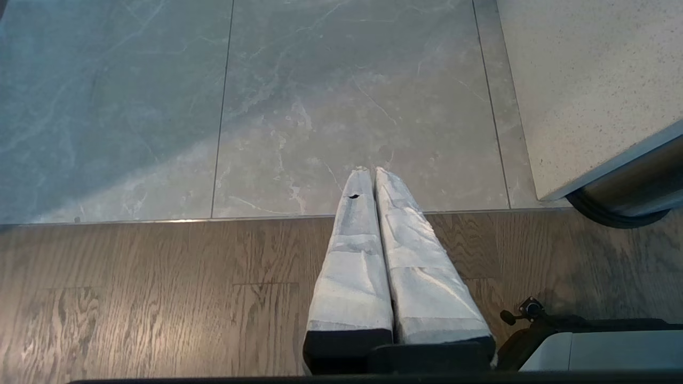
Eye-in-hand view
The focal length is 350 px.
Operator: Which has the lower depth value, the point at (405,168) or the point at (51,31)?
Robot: The point at (405,168).
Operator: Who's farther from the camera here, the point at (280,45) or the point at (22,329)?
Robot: The point at (280,45).
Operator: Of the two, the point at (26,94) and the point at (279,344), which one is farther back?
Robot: The point at (26,94).
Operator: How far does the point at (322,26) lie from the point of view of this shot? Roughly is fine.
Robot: 86 cm.
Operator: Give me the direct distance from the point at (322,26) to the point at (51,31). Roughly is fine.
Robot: 69 cm.
